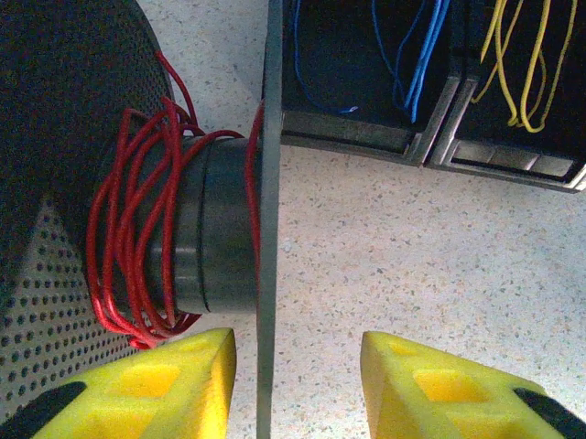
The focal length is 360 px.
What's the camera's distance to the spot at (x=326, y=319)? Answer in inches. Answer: 10.2in, roughly.
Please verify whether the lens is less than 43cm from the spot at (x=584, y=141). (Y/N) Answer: Y
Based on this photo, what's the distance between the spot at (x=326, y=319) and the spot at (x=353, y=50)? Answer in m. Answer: Roughly 0.220m.
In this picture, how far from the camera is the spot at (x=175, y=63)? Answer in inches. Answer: Estimated at 11.3in.
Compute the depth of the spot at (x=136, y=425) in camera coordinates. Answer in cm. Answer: 6.1cm or so.
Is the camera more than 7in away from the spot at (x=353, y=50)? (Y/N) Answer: Y
